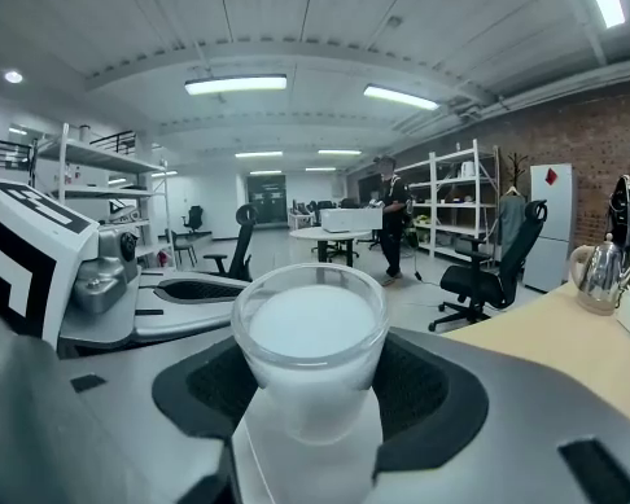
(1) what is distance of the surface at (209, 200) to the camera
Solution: 5.625 meters
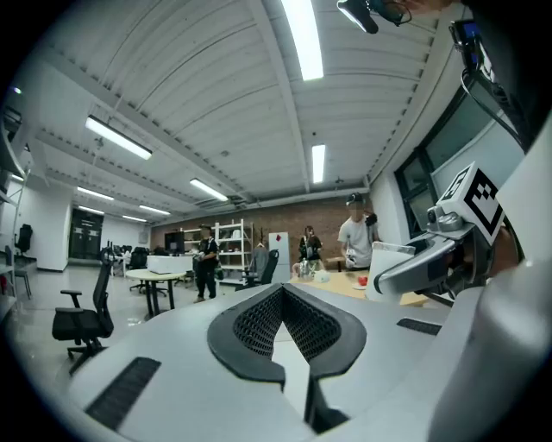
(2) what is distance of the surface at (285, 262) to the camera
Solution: 3.309 meters
